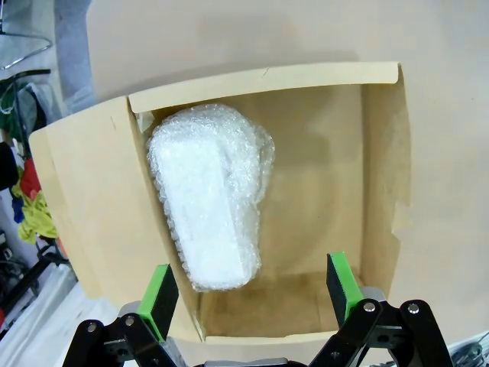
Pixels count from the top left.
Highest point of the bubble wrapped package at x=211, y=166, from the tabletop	8.9 centimetres
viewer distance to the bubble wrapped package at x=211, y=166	18.7 centimetres
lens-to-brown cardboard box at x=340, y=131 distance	25.0 centimetres
